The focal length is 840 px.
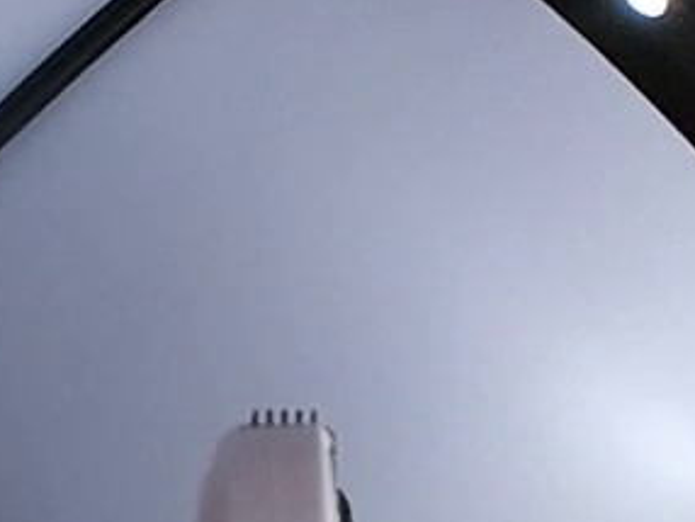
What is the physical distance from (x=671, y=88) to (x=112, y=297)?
8.241ft

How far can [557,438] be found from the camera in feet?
2.650

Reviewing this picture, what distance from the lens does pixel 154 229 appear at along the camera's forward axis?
2.748ft

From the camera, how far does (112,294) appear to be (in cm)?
82.3

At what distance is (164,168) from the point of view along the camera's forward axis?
0.851m

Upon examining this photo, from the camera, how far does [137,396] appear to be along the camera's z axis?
2.632ft

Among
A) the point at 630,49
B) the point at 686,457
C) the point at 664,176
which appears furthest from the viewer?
the point at 630,49

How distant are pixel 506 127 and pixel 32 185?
0.507 m

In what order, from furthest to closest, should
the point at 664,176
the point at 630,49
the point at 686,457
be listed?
the point at 630,49, the point at 664,176, the point at 686,457

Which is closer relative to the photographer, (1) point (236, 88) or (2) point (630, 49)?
(1) point (236, 88)

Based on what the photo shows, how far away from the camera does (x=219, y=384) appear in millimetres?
808

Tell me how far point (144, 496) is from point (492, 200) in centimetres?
46.1

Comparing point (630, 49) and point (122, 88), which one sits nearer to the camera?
point (122, 88)

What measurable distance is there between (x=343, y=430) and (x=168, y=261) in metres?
0.245

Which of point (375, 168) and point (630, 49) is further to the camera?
point (630, 49)

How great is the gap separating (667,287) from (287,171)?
1.363 feet

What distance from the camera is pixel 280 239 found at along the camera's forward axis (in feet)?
2.752

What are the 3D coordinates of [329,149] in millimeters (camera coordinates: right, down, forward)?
(-18, -115, 859)

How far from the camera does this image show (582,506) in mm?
795

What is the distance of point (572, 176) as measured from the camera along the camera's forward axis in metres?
0.862

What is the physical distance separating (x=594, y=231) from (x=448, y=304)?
0.176 meters

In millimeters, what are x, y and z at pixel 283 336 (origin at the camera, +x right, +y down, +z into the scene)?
(-63, 74, 819)

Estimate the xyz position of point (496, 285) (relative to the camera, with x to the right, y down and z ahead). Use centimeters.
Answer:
(15.1, 2.3, 83.6)
